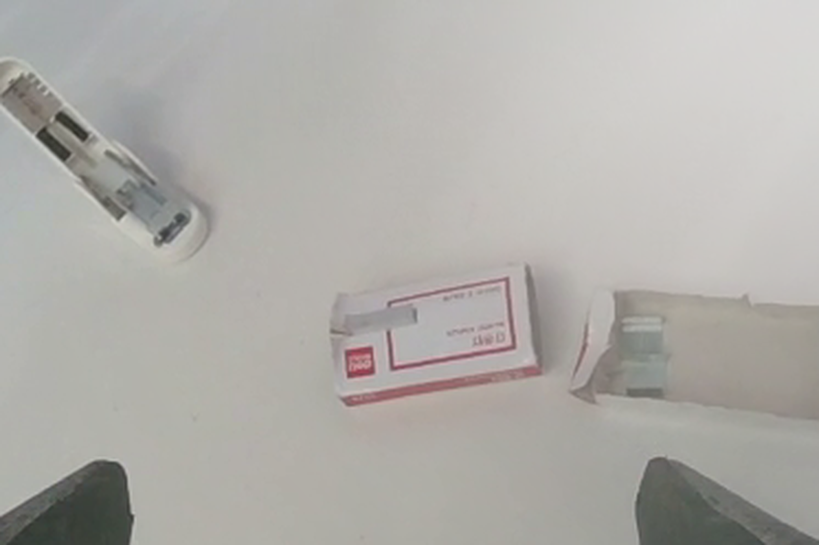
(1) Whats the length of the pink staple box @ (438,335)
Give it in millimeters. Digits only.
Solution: 69
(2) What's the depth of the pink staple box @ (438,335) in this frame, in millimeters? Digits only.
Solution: 308
